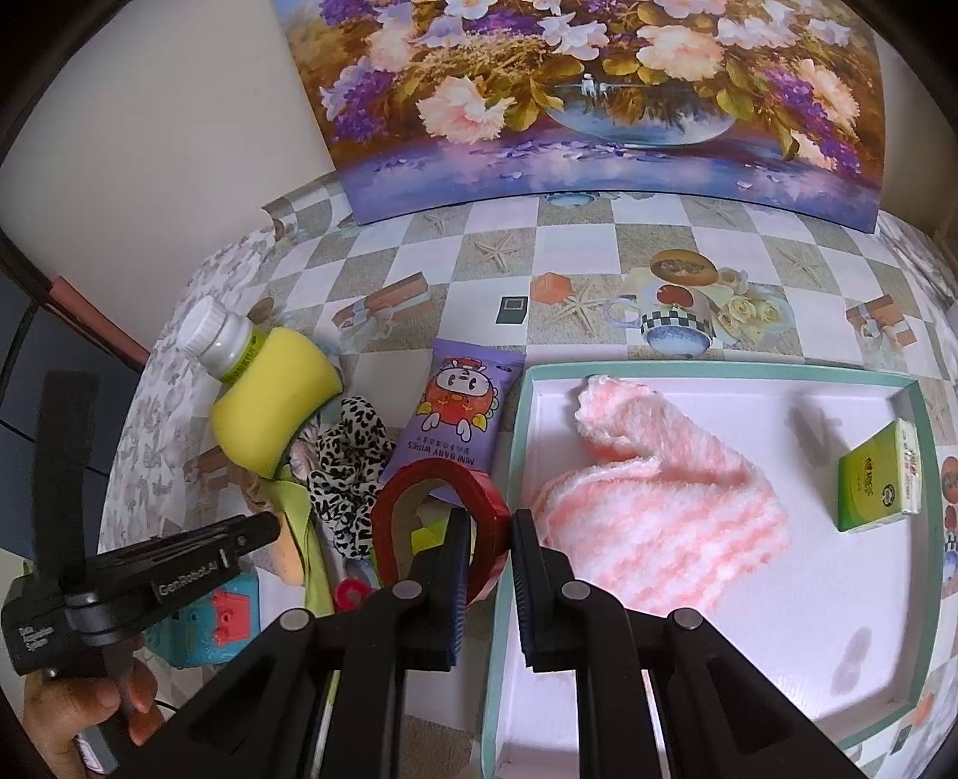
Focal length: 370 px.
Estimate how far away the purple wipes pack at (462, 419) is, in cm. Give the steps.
Physical span ≈ 5.1 cm
Endpoints: (417, 403), (497, 433)
Apparent span = √((497 − 417)² + (433 − 403)²) = 85 px
Distance = focal length × physical span / apparent span = 370 × 5.1 / 85 = 22.2 cm
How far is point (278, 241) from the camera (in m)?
0.427
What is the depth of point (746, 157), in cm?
20.1
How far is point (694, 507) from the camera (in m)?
0.138
